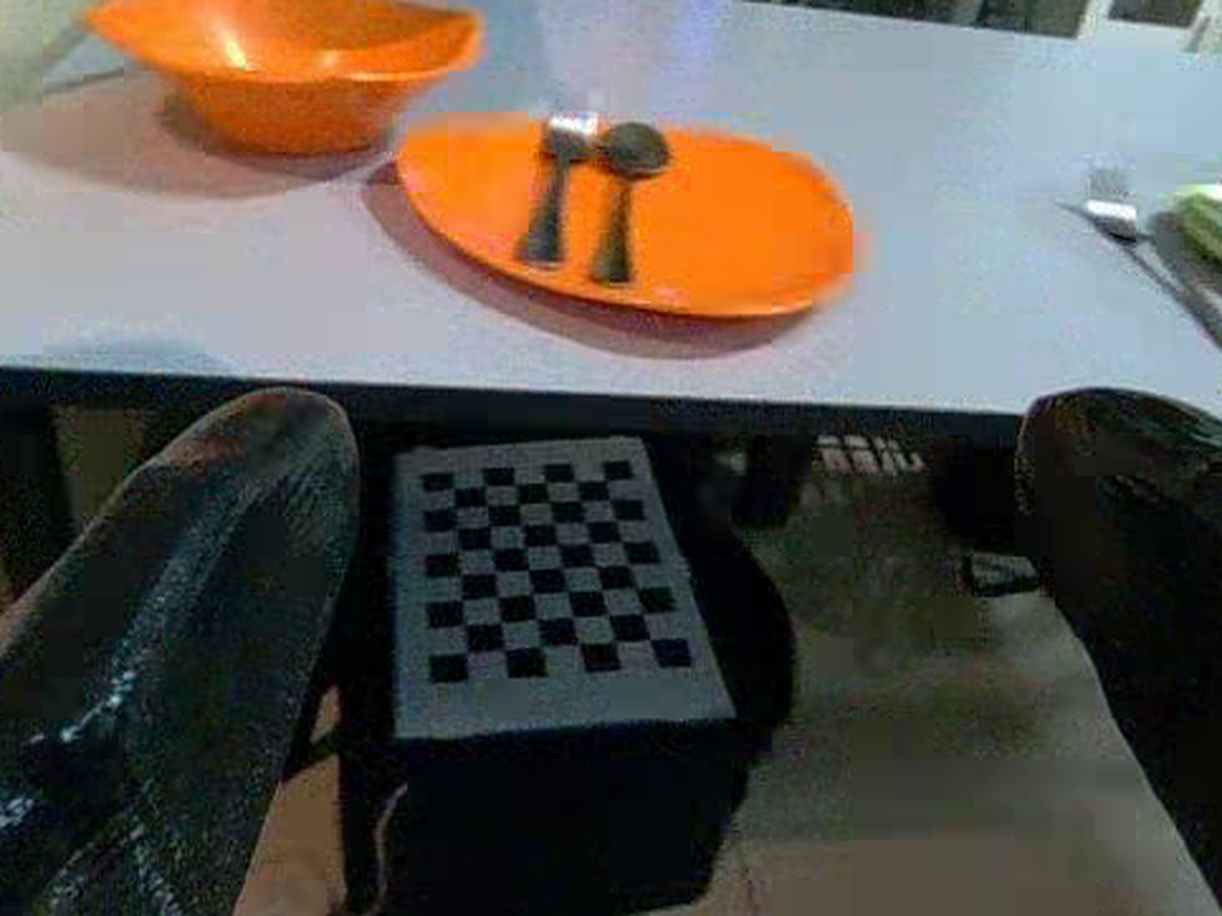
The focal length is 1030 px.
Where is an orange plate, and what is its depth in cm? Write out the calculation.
Position in the image: (780, 216)
Edges: (412, 201), (853, 235)
Apparent size = sqrt((853 - 412)^2 + (235 - 201)^2) = 442 px
Actual size ≈ 20.4 cm
Depth = focal length * actual size / apparent size = 1030 * 20.4 / 442 = 47.5 cm
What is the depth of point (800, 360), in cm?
41.1
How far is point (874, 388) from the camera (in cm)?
40.2
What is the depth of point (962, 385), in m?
0.414
